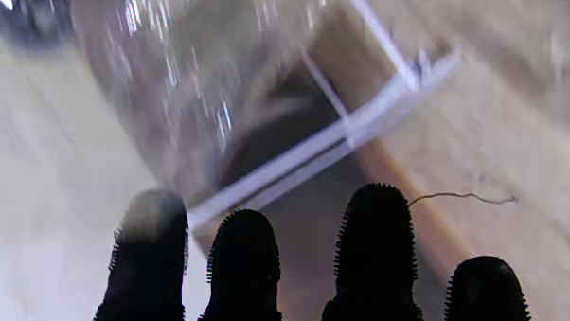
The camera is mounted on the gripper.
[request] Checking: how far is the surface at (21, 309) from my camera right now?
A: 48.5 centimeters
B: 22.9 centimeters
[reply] A
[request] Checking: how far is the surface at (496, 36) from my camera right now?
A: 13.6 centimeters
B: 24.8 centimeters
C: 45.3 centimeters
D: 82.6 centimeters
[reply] B
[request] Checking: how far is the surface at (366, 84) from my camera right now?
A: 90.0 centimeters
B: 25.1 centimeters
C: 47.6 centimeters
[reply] C
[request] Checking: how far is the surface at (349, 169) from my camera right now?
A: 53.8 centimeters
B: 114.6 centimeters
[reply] A
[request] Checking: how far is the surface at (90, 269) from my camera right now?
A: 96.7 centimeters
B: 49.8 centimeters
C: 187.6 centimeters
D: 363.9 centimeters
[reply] B
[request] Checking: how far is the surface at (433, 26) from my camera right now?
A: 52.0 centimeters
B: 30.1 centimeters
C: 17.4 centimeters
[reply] B
